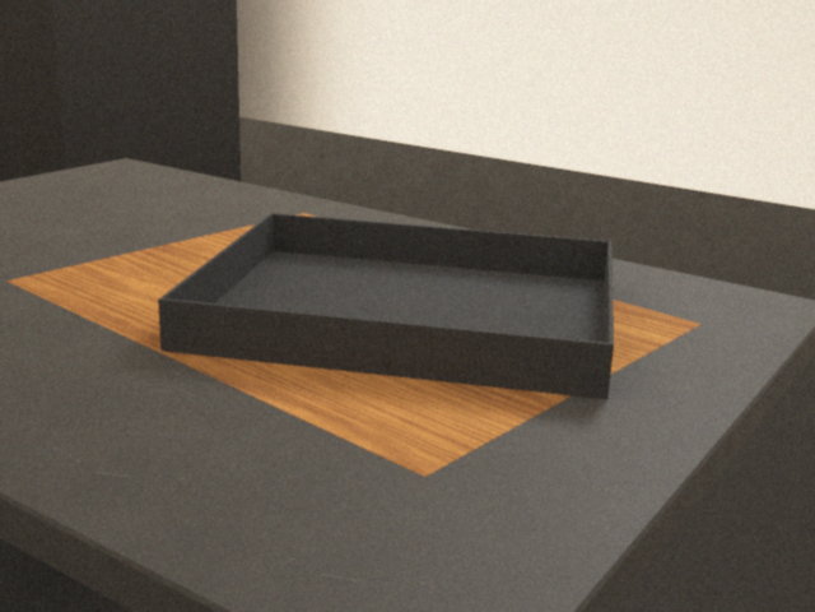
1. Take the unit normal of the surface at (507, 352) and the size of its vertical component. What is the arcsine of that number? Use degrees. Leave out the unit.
0
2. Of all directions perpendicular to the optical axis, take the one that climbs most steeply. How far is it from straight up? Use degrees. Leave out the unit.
20
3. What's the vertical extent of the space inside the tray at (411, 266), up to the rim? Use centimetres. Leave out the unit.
3.6
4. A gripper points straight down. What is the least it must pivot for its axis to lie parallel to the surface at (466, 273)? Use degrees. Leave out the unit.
88
